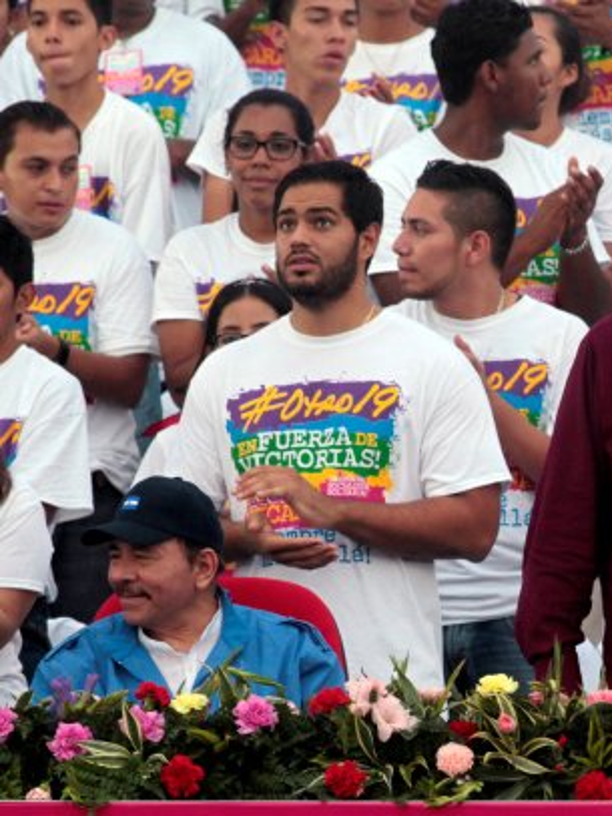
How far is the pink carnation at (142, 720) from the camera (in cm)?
1040.6
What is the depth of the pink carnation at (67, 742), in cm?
1025.0
